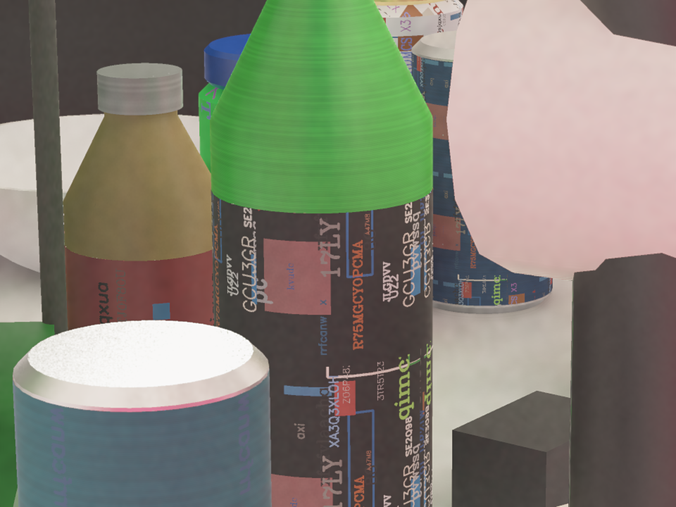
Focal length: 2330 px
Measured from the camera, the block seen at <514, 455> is 79.2 cm away.
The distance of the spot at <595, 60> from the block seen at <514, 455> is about 21.9 cm.
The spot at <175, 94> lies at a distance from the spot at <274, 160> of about 12.5 cm.
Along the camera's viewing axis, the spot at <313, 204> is 70.1 cm out.
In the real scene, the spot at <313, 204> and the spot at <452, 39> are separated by 38.0 cm, point to point.
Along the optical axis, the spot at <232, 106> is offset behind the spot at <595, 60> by 10.4 cm.
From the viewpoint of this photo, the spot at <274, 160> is 70.0 cm away.
